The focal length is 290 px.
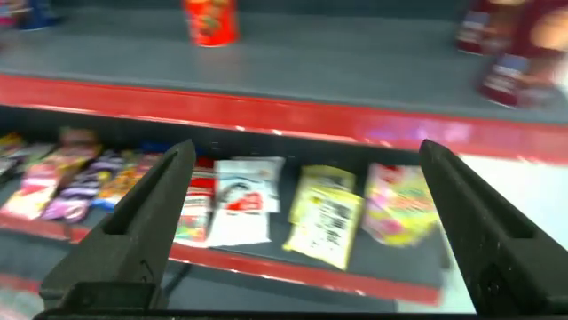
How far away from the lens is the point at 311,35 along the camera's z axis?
1.569 feet

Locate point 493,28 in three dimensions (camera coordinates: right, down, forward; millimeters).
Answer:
(270, -174, 377)

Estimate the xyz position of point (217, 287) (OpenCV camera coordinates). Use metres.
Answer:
(-0.228, 0.428, 1.005)

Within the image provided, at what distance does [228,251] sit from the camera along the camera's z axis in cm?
65.6

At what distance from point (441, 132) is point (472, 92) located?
0.071m

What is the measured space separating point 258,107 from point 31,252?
1304 millimetres

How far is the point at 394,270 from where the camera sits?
62.3 centimetres

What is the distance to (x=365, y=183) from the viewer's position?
776 mm

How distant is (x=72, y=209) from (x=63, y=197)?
0.192 ft

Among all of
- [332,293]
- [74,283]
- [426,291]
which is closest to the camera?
[74,283]

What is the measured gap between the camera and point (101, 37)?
1.655 ft

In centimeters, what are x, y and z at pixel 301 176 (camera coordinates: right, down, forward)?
(4.6, 3.9, 79.8)

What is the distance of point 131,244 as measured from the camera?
7.3 cm

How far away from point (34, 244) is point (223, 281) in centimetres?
79.1

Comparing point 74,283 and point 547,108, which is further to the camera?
point 547,108

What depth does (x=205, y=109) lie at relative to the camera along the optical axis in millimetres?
350

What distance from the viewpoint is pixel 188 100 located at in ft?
1.150

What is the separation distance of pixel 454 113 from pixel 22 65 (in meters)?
0.565

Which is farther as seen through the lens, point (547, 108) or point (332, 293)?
point (332, 293)

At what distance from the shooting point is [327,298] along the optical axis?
978 mm

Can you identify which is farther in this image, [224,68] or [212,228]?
[212,228]

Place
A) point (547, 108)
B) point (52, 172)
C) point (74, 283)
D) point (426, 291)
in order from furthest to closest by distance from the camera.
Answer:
point (52, 172)
point (426, 291)
point (547, 108)
point (74, 283)

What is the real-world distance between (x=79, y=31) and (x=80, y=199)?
1.422 ft
